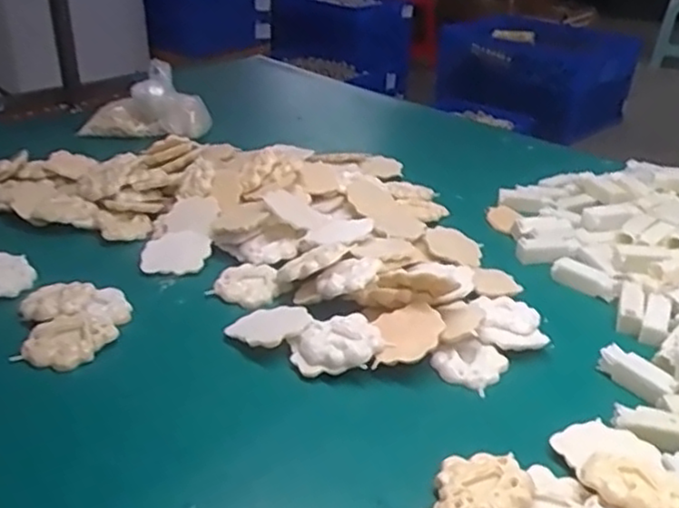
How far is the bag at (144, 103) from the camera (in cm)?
103.1
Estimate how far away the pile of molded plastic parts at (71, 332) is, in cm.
58.1
